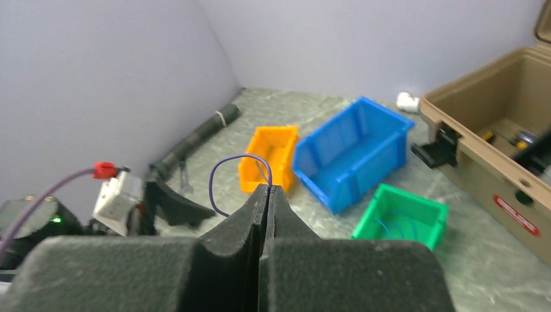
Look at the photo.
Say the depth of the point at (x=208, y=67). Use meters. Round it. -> 0.99 meters or so.
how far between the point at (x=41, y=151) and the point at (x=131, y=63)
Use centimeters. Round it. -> Roughly 31 centimeters in a straight line.
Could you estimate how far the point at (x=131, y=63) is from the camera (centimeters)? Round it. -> Depth: 78 centimeters.
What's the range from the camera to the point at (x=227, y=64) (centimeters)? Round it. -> It's about 105 centimeters away.
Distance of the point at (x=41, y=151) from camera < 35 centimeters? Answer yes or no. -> no
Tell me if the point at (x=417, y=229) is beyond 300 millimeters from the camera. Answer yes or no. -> yes
